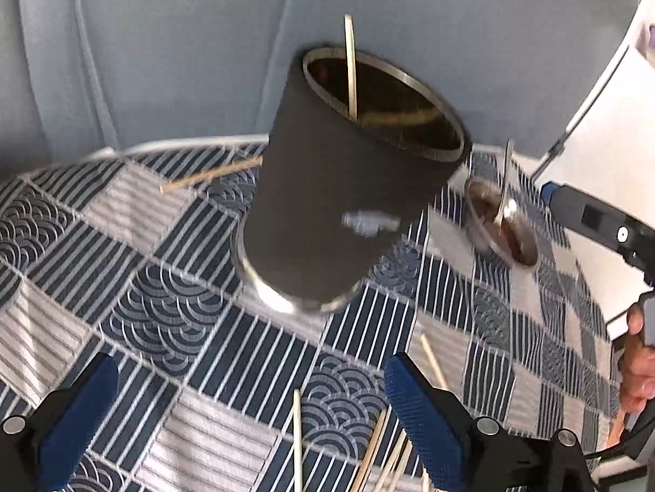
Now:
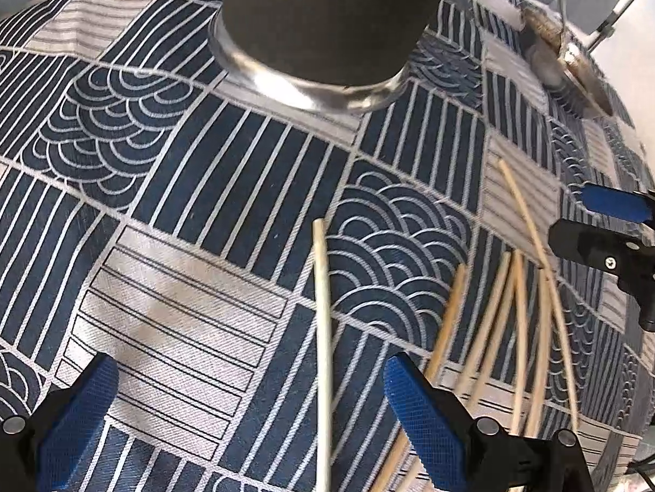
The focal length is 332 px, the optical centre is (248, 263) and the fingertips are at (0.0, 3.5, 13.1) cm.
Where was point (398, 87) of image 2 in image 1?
[355, 290]
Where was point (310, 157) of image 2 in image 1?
[293, 351]
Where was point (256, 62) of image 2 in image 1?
[262, 280]
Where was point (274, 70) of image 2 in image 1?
[274, 287]
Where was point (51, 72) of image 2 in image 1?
[113, 254]
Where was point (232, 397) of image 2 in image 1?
[246, 488]
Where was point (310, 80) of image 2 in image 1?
[297, 296]
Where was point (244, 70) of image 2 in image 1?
[254, 283]
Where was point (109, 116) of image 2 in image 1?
[165, 309]
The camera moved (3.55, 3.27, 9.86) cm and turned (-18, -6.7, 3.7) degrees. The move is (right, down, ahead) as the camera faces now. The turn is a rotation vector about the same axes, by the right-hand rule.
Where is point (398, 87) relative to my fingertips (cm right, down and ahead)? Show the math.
Same point in image 1: (355, 290)
Lens distortion: too large to triangulate
Depth by eye ≈ 15.1 cm
Right of the camera ≈ 8.3 cm
Down from the camera ≈ -9.7 cm
From the fingertips = (right, down, depth) - fingertips = (8.3, -9.7, 15.1) - (0.0, 3.5, 13.1) = (8.3, -13.2, 2.0) cm
Would closing now pinch that exact spot? no
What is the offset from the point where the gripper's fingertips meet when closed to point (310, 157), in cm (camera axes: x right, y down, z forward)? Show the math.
Same point in image 1: (293, 351)
Lens distortion: too large to triangulate
Depth by eye ≈ 13.9 cm
Right of the camera ≈ 2.7 cm
Down from the camera ≈ -4.7 cm
From the fingertips = (right, down, depth) - fingertips = (2.7, -4.7, 13.9) - (0.0, 3.5, 13.1) = (2.7, -8.2, 0.8) cm
Would closing now pinch that exact spot? no
